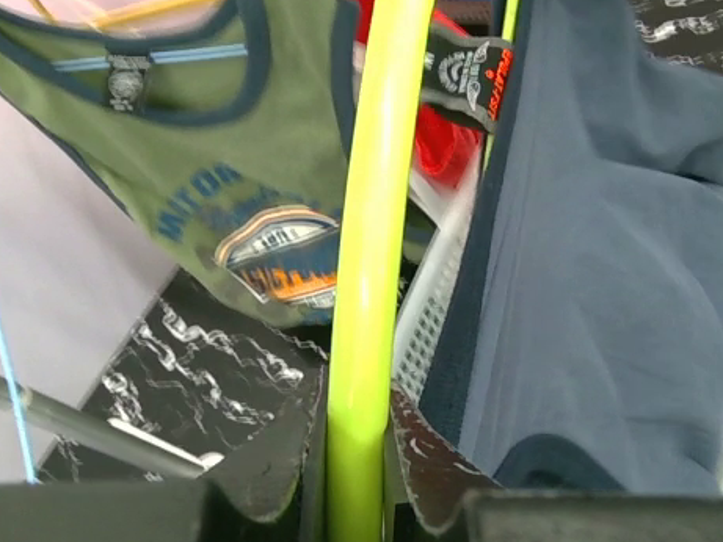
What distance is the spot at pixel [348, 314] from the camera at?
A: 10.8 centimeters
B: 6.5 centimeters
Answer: A
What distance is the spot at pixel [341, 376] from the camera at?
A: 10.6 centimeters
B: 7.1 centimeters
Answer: A
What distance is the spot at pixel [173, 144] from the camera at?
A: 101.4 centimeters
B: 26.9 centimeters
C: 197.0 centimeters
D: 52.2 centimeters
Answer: D
